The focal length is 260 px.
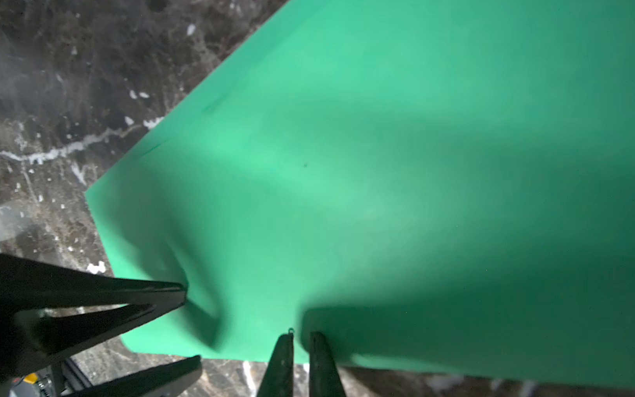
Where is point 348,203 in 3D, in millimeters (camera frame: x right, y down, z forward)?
(9, 1, 83)

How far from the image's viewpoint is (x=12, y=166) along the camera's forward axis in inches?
8.58

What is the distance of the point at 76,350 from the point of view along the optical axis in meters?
0.10

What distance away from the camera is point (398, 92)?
0.07 m

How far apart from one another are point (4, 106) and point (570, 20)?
0.35 metres

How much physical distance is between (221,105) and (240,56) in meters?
0.02

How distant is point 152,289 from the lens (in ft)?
0.36

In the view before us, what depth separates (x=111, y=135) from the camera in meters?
0.14

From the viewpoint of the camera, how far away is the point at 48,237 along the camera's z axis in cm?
21.0

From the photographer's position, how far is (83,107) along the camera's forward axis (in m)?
0.14

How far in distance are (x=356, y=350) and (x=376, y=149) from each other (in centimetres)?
6.3

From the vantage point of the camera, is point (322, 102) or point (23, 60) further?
point (23, 60)

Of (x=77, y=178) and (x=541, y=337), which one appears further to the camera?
(x=77, y=178)

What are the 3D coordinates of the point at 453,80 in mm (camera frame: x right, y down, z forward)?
(32, -26, 65)

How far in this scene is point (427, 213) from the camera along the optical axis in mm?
74

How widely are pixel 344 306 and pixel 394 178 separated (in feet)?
0.14

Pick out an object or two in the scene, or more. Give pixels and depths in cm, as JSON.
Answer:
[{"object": "paper", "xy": [412, 138], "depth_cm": 7.1}]

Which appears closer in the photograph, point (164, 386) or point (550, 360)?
point (550, 360)
